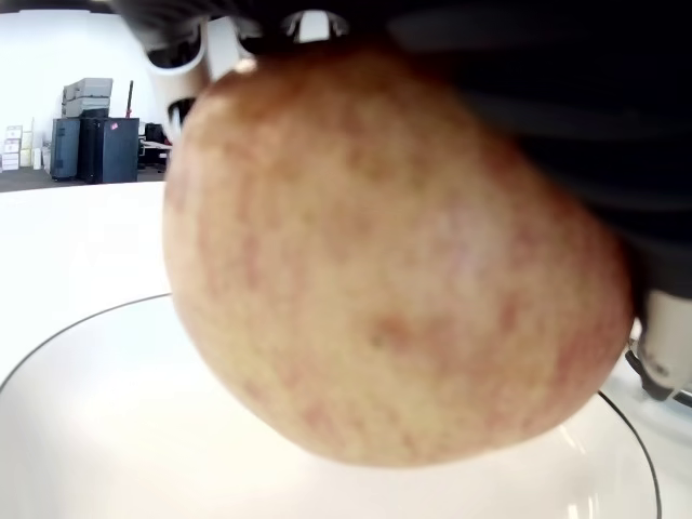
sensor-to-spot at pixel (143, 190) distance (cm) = 57.1
